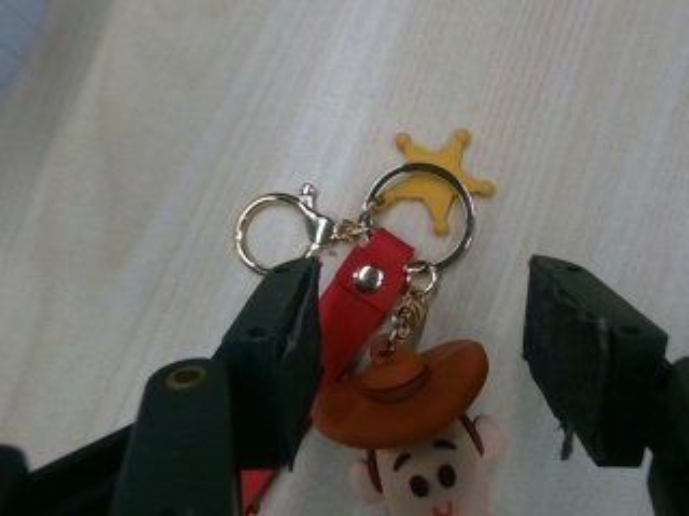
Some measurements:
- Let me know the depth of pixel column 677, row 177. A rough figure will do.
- About 12 centimeters.
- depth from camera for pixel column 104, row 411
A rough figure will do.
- About 13 centimeters.
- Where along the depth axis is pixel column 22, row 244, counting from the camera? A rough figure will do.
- About 14 centimeters.
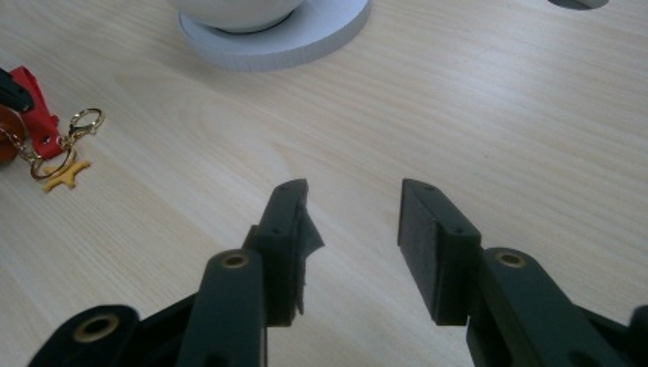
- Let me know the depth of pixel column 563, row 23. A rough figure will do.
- About 25 centimeters.
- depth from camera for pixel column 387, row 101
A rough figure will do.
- About 22 centimeters.
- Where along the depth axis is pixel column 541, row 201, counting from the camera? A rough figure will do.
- About 17 centimeters.
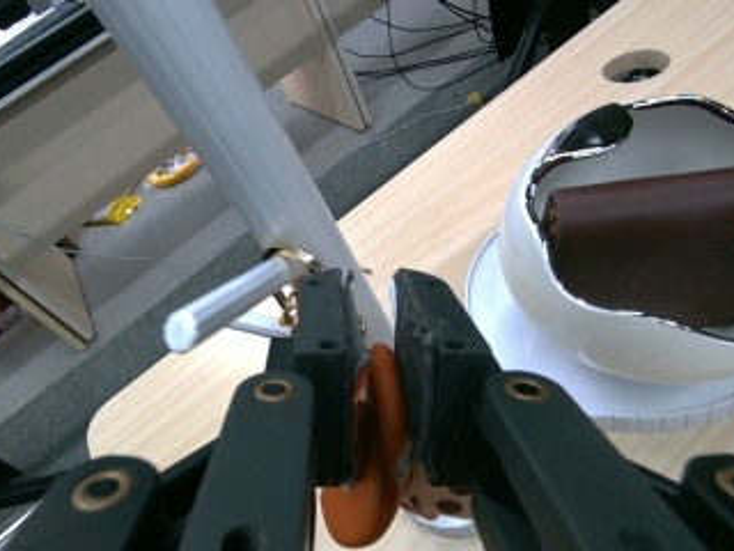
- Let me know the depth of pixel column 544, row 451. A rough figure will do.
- About 6 centimeters.
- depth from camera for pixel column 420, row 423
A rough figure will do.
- About 8 centimeters.
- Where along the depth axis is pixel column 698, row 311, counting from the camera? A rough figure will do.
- About 23 centimeters.
